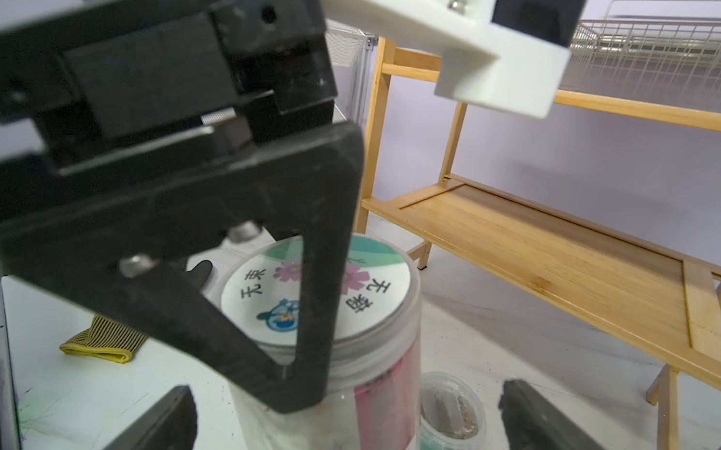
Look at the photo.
how far away is the seed container at <340, 444> from the camera in this shot
(a) 111 mm
(b) 1134 mm
(c) 523 mm
(d) 241 mm
a

Is point <436, 436> more than 650 mm from where the picture was taken?
(a) No
(b) Yes
a

At what distance from the camera does point <536, 415> appear?
(a) 296 mm
(b) 83 mm
(c) 194 mm
(d) 127 mm
b

Which is more close to camera, point <690, 27> or point <371, 368>?
(a) point <690, 27>
(b) point <371, 368>
b

Let me check the distance from the seed container at <340, 444> to point <536, 415>.
(a) 62 mm
(b) 44 mm
a

depth from camera for point <475, 371>
(a) 2032 mm
(b) 197 mm
(c) 429 mm
(d) 933 mm
c

